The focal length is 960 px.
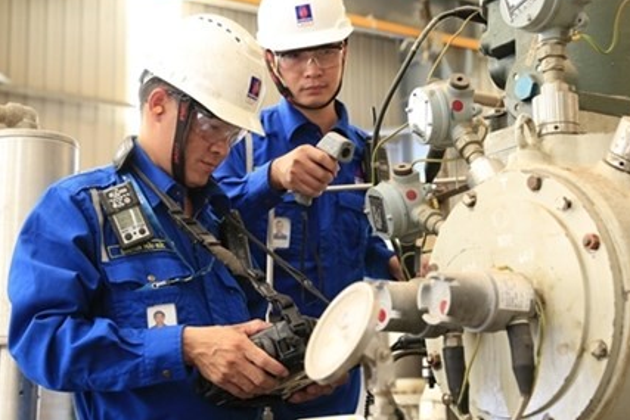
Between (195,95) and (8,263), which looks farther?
(8,263)

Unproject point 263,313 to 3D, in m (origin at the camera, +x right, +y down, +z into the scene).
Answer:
(-0.08, 0.17, 1.57)

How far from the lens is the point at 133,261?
4.37ft

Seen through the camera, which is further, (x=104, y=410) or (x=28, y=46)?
(x=28, y=46)

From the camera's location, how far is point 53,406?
8.77 feet

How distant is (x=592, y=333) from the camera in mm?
831

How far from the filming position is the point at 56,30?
5567mm

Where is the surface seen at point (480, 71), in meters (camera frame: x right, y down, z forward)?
(1.01, -0.85, 5.94)

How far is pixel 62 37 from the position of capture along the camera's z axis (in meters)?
5.60

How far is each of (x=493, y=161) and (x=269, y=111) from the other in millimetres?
924

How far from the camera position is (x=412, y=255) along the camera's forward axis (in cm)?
151

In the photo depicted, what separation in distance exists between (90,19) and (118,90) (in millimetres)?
443

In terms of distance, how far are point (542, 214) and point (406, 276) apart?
65cm

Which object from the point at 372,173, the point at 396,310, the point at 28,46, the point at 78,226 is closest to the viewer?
the point at 396,310

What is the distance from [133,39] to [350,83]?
1.51 m

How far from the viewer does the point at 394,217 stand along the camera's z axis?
1225 mm

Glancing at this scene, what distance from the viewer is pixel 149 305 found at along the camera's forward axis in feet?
4.37

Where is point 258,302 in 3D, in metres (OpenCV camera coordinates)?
(-0.09, 0.15, 1.55)

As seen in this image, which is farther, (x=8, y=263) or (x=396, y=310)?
(x=8, y=263)

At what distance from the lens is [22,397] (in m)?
2.00

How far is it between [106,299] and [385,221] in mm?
409

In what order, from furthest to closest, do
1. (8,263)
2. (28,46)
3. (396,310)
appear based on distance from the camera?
(28,46) > (8,263) > (396,310)

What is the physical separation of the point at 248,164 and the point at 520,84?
83 cm
